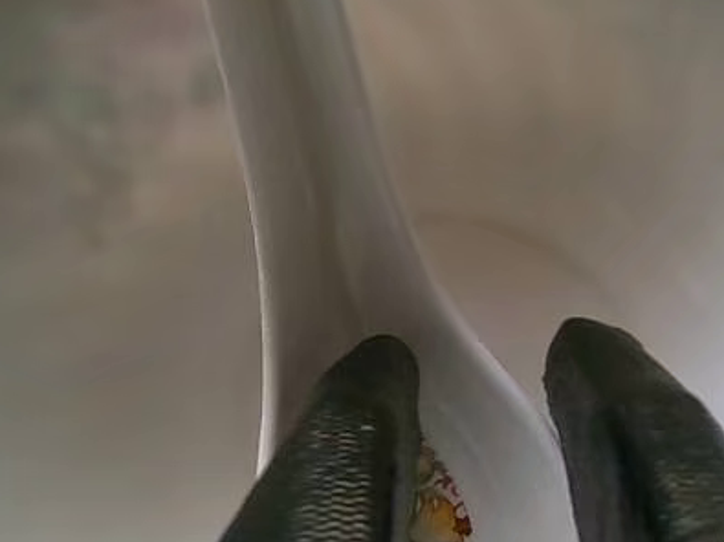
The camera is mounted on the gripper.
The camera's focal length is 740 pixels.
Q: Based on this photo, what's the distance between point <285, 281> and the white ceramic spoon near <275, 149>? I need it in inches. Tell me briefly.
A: The real-world distance between point <285, 281> and the white ceramic spoon near <275, 149> is approximately 0.8 in.
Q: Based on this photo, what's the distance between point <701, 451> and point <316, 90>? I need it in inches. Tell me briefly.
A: The real-world distance between point <701, 451> and point <316, 90> is approximately 2.6 in.
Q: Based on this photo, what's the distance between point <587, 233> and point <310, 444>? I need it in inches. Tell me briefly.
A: The real-world distance between point <587, 233> and point <310, 444> is approximately 3.7 in.
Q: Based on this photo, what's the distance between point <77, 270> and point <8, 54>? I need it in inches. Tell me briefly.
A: The real-world distance between point <77, 270> and point <8, 54> is approximately 1.3 in.
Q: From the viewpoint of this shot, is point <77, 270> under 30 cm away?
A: Yep
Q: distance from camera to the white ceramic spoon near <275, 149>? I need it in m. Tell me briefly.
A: The white ceramic spoon near <275, 149> is at a depth of 0.106 m.
